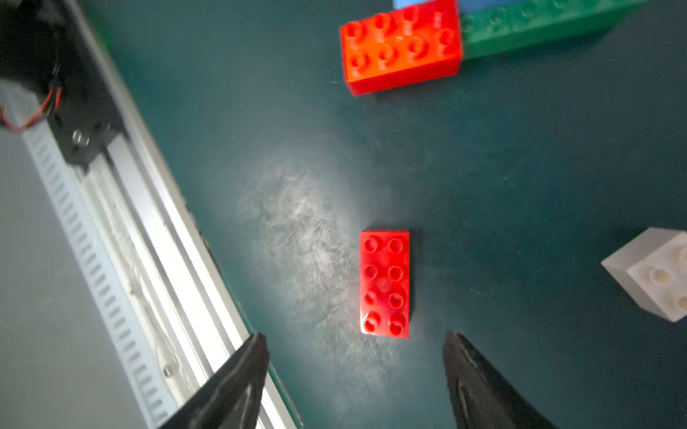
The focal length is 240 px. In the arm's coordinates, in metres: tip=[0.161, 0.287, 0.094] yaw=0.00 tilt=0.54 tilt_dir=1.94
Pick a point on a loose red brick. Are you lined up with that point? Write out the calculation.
Loose red brick: pixel (385, 284)
Spot straight below the gripper: (373, 299)
Error right in the image: about 0.007 m
Error up in the image: about 0.009 m
Image right, in the arm's axes = (cos(yaw), sin(yaw)) = (cos(0.00), sin(0.00)) = (1.000, 0.000)
Image up, in the arm's axes = (-sin(yaw), cos(yaw)) = (0.000, 1.000)
Move = error right * image right + error up * image up = 0.007 * (1.000, 0.000) + 0.009 * (0.000, 1.000) = (0.007, 0.009) m
Goal = tip + move = (0.161, 0.287) + (0.007, 0.009) = (0.168, 0.296) m
Length of the move = sqrt(0.007^2 + 0.009^2) = 0.011 m
Lined up (within 0.02 m)? 0.011 < 0.02, so yes
